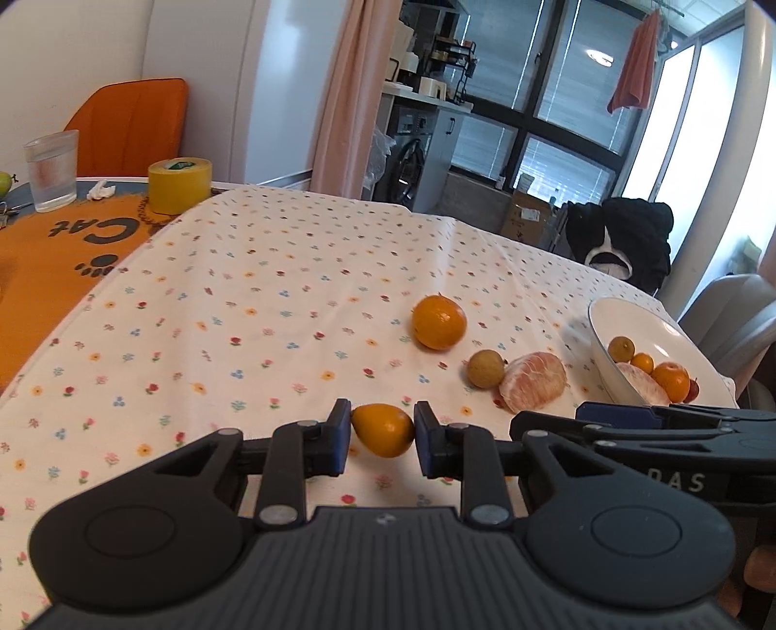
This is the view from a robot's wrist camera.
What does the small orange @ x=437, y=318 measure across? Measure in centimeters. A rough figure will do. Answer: 4 centimeters
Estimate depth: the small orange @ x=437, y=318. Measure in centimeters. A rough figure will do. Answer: 24 centimeters
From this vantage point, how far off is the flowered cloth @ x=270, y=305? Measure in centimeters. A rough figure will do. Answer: 25 centimeters
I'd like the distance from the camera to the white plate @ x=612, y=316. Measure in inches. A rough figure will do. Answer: 12 inches
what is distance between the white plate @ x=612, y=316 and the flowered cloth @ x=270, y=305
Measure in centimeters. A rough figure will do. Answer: 32 centimeters
